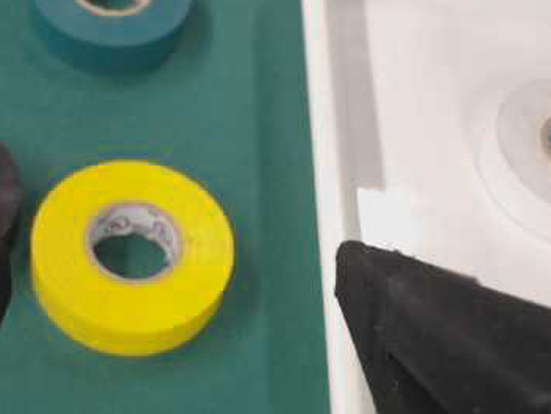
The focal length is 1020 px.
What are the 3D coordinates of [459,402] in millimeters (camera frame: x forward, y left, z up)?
(111, -20, -21)

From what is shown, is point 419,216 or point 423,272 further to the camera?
point 419,216

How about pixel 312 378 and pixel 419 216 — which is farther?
pixel 419 216

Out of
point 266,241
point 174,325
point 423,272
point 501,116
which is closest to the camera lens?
point 423,272

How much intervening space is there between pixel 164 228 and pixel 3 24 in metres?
0.129

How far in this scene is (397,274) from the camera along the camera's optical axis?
0.134 m

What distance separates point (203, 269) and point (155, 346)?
0.108 feet

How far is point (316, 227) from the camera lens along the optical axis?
41.1 centimetres

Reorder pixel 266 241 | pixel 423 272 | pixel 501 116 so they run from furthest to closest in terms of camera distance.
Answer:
1. pixel 501 116
2. pixel 266 241
3. pixel 423 272

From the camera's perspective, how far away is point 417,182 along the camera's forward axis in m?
0.435

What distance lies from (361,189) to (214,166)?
2.44 inches

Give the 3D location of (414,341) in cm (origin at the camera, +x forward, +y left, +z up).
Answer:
(12.6, -1.7, -1.7)

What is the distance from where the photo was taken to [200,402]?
35.5 cm

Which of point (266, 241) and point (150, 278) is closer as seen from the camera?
point (150, 278)

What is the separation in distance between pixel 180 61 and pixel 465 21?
0.482ft

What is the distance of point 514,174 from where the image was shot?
422 millimetres

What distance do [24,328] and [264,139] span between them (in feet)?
0.442

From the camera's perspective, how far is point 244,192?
0.413 meters

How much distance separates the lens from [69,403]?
1.127 ft

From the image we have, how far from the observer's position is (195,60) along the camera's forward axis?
1.470ft

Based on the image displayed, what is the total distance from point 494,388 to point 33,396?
0.876 feet

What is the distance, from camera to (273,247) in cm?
40.0

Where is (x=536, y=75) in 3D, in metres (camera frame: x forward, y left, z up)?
(0.490, -0.122, 0.062)
